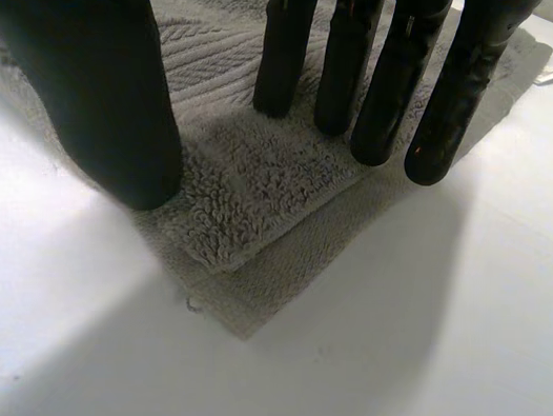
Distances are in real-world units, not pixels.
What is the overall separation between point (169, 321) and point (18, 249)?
0.126ft

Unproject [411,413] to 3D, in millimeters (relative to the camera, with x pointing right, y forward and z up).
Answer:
(29, 90, -44)

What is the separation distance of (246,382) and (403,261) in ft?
0.189

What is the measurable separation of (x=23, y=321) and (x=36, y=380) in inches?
0.50

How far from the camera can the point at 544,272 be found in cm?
13.1

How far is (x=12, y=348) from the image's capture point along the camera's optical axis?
0.271ft

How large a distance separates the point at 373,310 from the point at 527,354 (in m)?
0.043

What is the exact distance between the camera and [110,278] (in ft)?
0.314

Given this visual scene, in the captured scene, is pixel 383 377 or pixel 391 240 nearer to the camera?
pixel 383 377

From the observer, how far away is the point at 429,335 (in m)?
0.105

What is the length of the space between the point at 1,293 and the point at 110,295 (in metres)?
0.021

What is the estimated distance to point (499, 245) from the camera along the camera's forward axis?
0.134 m

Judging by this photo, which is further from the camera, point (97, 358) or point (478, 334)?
point (478, 334)

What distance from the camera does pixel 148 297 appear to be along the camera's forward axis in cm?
9.4

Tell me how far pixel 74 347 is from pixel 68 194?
41 millimetres

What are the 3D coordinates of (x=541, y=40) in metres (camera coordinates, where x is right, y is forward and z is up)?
(0.287, 0.425, 0.181)

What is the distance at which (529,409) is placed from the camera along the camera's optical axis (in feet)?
0.318

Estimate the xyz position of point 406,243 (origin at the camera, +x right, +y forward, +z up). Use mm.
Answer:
(39, 124, -11)

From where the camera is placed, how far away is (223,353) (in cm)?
9.0

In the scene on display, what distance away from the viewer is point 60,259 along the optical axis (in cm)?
9.6

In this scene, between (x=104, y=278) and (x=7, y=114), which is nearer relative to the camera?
(x=104, y=278)
